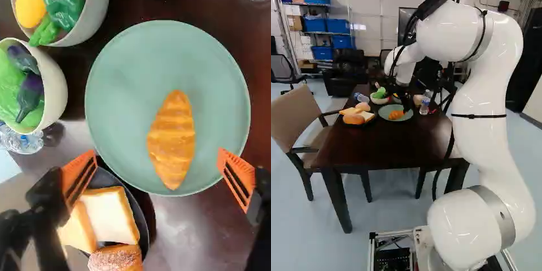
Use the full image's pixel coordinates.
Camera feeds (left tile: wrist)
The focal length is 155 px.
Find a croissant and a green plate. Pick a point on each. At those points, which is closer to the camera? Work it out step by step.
Croissant: at (170, 140), depth ≈ 19.3 cm
Green plate: at (118, 83), depth ≈ 24.2 cm
Compare the depths: 19.3 < 24.2
Closer to the camera: croissant
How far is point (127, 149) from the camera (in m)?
0.261
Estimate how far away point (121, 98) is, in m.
0.247
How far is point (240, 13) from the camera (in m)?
0.177
